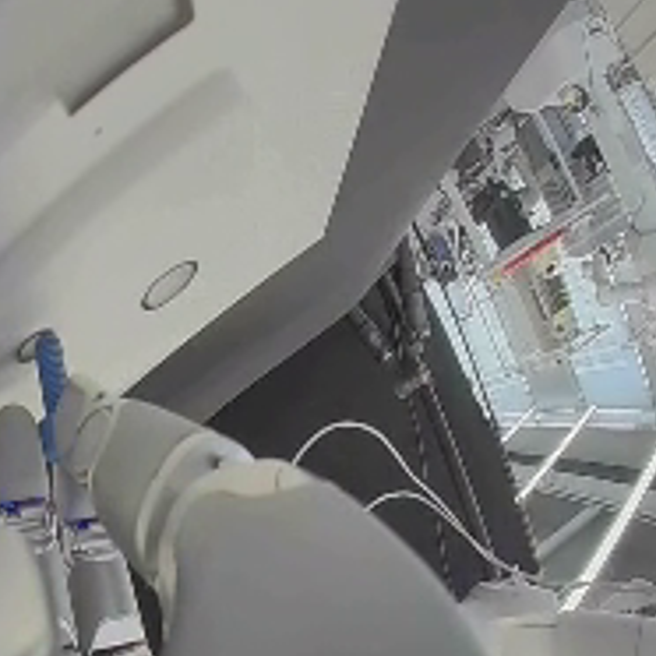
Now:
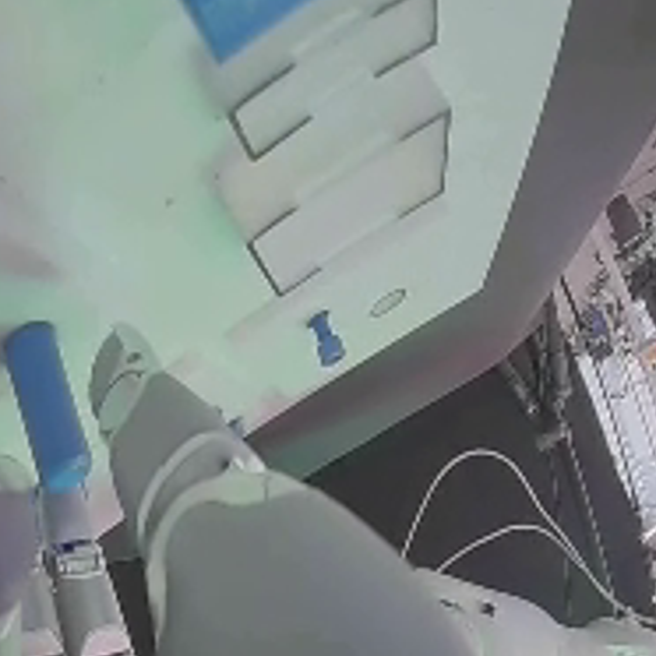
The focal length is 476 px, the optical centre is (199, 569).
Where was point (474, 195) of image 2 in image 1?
[309, 79]
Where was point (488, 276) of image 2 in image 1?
[329, 226]
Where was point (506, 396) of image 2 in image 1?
[360, 346]
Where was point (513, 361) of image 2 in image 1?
[365, 307]
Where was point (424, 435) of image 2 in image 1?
[271, 403]
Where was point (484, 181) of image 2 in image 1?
[328, 49]
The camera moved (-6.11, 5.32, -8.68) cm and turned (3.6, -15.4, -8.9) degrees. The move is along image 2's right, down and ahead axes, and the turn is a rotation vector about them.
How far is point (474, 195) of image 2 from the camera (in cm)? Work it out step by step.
Match in image 1: (309, 79)
Lens distortion: too large to triangulate
Depth ≈ 17.4 cm
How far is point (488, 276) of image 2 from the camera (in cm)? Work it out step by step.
Match in image 1: (329, 226)
Lens distortion: too large to triangulate
Depth ≈ 27.6 cm
